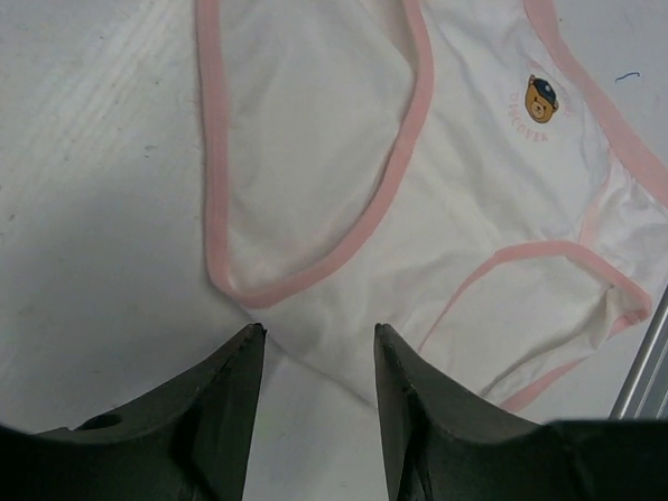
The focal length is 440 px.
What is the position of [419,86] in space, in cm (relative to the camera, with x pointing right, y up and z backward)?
(3.7, 7.1, -18.8)

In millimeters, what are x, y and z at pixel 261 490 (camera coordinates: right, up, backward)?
(-30, -99, -178)

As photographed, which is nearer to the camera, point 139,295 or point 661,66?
point 139,295

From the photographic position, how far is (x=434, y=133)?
19.4 centimetres

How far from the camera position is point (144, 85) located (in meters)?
0.14

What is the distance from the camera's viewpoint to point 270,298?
0.17m

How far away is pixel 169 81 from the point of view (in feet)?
0.48

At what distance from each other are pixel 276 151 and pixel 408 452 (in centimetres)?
11.8

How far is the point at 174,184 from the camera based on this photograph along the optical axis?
0.15 meters

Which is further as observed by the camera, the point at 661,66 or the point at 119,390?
the point at 661,66

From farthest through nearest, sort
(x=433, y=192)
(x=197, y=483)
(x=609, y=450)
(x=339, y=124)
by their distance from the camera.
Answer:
(x=433, y=192) > (x=339, y=124) > (x=197, y=483) > (x=609, y=450)

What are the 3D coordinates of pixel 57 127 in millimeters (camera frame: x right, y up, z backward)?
(-84, 37, -134)

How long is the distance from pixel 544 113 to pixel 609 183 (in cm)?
7.1

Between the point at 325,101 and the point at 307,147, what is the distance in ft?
0.06

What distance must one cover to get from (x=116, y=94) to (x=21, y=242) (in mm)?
54

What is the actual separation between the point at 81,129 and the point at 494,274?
18.8 cm

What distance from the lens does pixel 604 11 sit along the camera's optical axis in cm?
23.6

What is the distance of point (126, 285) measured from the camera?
0.15 m

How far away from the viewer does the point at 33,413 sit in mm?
139

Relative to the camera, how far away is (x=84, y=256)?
0.14 m

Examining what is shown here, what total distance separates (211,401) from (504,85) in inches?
7.79

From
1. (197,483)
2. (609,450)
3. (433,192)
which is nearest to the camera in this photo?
(609,450)

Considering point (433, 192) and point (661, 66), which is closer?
point (433, 192)
